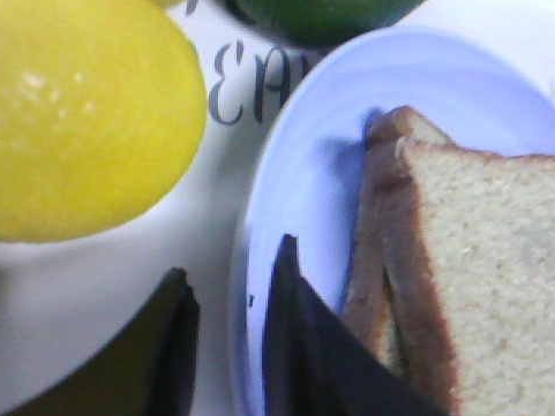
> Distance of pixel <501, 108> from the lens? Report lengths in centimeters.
Depth: 25.0 centimeters.
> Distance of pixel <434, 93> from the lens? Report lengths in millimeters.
233 millimeters from the camera.
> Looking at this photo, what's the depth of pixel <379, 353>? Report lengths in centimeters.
About 16.8 centimeters from the camera.
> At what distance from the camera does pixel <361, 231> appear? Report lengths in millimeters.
That's 191 millimeters.
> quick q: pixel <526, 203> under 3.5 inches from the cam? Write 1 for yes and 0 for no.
0
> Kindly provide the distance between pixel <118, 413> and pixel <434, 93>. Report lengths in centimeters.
That's roughly 19.8 centimeters.
